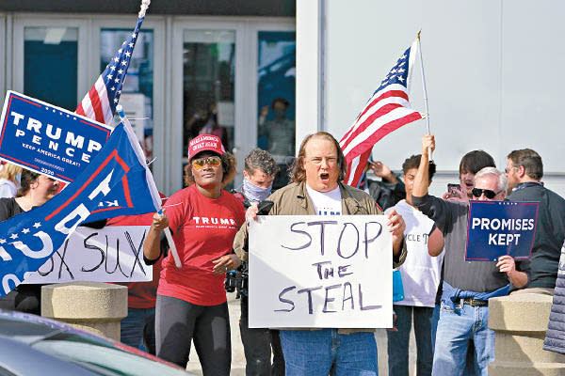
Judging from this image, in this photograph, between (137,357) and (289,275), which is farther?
(289,275)

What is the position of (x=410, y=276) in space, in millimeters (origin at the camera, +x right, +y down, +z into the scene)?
(980, 683, 14530)

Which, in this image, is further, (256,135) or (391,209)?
(256,135)

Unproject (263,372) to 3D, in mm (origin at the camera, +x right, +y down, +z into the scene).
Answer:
(-143, 1367, 13982)

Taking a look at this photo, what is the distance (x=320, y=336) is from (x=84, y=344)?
4315 millimetres

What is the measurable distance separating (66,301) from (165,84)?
1196 cm

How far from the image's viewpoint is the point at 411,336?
58.7ft

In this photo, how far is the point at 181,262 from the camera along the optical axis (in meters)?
11.9

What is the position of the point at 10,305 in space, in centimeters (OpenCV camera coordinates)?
(-184, 80, 1280)

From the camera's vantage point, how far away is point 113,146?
11369 mm

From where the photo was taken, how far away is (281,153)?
23832 millimetres

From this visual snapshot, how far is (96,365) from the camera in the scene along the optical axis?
5.86 metres

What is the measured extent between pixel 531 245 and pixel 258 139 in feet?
38.2

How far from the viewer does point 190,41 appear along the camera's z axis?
23976mm

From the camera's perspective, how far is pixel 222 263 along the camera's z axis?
11.8 metres

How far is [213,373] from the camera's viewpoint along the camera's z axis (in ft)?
39.4

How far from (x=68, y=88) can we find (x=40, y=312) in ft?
36.8

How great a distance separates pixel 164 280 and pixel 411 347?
227 inches

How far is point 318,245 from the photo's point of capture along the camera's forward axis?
34.6ft

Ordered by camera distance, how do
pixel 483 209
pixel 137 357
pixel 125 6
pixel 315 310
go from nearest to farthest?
pixel 137 357 < pixel 315 310 < pixel 483 209 < pixel 125 6

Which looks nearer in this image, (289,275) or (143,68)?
(289,275)

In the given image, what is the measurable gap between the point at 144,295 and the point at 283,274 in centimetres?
347

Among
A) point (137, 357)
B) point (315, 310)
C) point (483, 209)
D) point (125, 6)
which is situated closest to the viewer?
point (137, 357)
